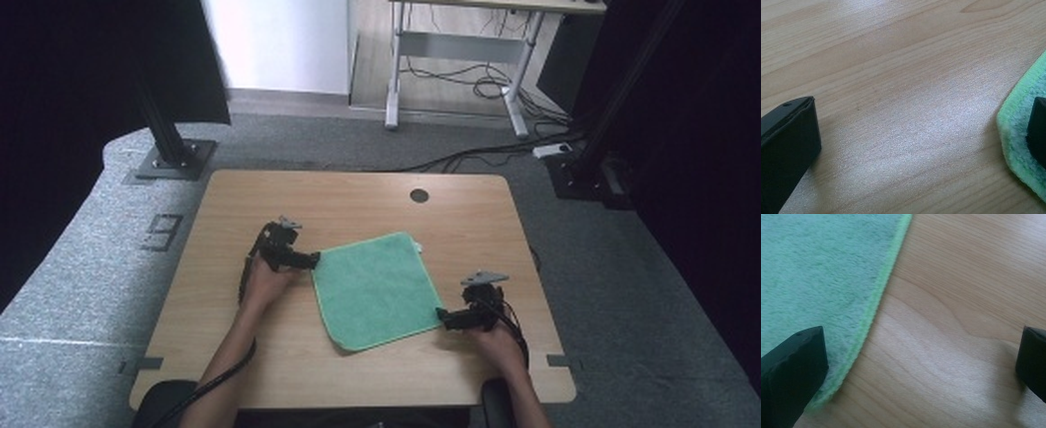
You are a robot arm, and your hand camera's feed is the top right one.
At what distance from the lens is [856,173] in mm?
92

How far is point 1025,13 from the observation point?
12.9cm

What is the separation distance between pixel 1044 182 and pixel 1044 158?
0.010m

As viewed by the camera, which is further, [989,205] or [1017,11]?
[1017,11]

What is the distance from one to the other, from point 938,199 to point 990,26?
101mm

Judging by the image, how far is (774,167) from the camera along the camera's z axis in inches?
2.42

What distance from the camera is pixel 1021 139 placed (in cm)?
8.6

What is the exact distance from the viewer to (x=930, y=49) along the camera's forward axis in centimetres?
11.8

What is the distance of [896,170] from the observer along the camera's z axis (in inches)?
3.62

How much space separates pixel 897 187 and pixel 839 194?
0.024 meters

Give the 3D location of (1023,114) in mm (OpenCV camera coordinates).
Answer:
(52, 3, 90)

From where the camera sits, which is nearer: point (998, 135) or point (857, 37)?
point (998, 135)

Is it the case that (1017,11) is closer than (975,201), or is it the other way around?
(975,201)

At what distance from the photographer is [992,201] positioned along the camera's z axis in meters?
0.087

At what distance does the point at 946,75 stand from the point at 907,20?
43mm

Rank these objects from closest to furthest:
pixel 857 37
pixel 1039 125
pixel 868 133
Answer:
pixel 1039 125, pixel 868 133, pixel 857 37

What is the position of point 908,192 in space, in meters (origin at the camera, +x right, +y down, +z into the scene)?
(0.002, 0.036, 0.088)

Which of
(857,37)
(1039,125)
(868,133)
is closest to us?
(1039,125)

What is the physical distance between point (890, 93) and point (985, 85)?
0.159 feet

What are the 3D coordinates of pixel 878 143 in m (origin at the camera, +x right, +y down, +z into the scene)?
(-0.011, 0.016, 0.097)

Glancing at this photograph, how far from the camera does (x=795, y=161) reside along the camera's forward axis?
2.79 inches

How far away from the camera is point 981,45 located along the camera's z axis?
0.119m

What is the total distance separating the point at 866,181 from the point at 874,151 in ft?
0.042
